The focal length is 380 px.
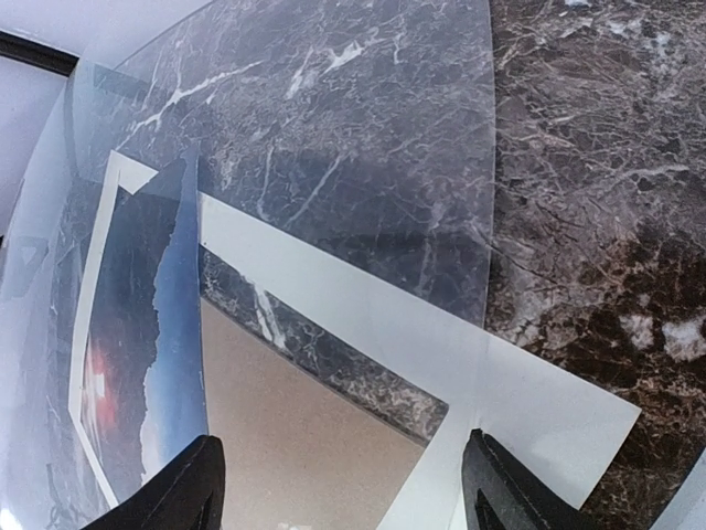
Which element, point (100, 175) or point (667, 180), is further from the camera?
point (100, 175)

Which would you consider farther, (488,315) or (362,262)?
(362,262)

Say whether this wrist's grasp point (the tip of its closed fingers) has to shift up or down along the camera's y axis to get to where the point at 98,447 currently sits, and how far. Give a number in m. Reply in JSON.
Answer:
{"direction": "down", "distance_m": 0.119}

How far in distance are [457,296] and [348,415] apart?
56 millimetres

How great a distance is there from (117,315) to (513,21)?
30.2 cm

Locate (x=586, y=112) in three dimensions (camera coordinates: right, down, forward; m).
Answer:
(0.070, -0.044, 0.088)

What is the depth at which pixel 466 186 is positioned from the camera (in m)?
0.109

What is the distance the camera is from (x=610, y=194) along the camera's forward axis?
0.083 metres

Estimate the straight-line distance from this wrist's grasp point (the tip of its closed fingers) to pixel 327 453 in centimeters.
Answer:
3.8

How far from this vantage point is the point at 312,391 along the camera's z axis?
0.134m

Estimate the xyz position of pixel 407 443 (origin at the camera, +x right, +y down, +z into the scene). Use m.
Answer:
(0.020, 0.056, 0.109)

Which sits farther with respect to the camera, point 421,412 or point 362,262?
point 362,262

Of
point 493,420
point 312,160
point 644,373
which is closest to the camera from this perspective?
point 644,373

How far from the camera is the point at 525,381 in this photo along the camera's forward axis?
92 millimetres

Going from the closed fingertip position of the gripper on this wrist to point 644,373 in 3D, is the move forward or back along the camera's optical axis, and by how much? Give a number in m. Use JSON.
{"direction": "back", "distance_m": 0.021}

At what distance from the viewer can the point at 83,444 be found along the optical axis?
308 mm

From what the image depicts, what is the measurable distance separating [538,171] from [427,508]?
0.353 ft

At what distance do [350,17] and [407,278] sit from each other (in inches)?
4.77

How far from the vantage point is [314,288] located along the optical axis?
14.0cm

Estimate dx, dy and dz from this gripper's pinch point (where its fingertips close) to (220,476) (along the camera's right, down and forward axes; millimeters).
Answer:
(-37, 10, 2)

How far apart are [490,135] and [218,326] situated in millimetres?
142

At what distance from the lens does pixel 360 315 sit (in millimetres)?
127

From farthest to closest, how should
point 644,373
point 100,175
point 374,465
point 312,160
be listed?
point 100,175, point 312,160, point 374,465, point 644,373

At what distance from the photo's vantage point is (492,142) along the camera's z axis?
0.105m

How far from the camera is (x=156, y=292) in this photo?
0.701ft

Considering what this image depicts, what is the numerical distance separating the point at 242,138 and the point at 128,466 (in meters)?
0.253

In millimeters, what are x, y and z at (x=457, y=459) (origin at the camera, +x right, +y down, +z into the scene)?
(34, 58, 99)
